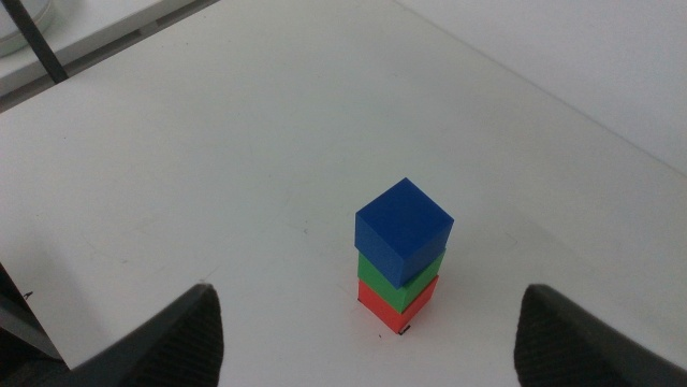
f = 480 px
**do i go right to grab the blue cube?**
yes

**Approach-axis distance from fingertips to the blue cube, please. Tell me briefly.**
8.2 inches along the approach axis.

